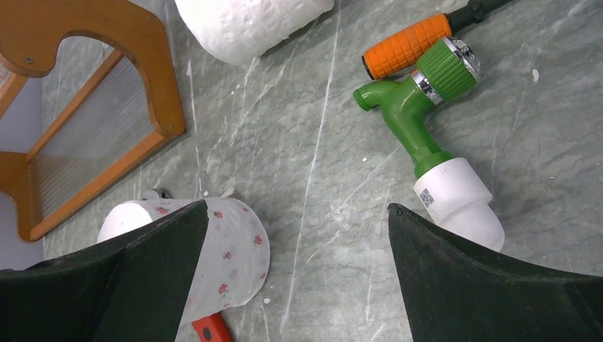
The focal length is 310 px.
Operator: Which object has less sideways clearance from the picture's right border, the rose-print roll near x=231, y=271 or the green hose fitting near x=444, y=76?
Robot: the green hose fitting
Operator: If a strip of tape covers one side edge of the picture far enough to hide the rose-print roll near x=231, y=271 but not the green hose fitting near x=444, y=76, which edge is it on: right or left?
Robot: left
Operator: To crop the green hose fitting near x=444, y=76 out of the photo while keeping the rose-print roll near x=231, y=271, which edge should you trim from: top or bottom?
Robot: top
Operator: Cutting away the image from the top down, is the green hose fitting near x=444, y=76 gone before the rose-print roll near x=231, y=271?
Robot: yes
